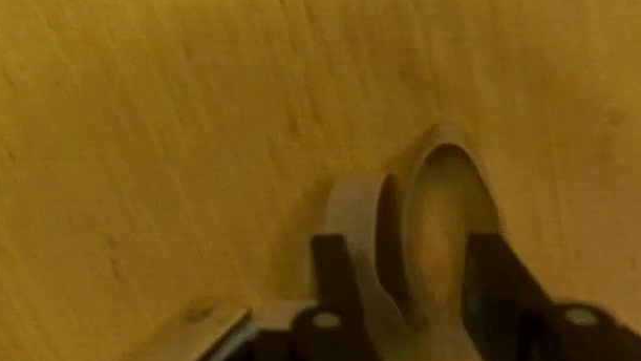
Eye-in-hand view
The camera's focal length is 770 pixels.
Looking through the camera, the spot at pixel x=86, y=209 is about 22 centimetres away.
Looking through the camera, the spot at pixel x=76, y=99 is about 21 centimetres away.
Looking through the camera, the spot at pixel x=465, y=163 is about 20 centimetres away.
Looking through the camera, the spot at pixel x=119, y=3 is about 19 centimetres away.
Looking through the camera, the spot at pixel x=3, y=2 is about 20 centimetres away.
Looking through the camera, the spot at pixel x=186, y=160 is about 21 centimetres away.
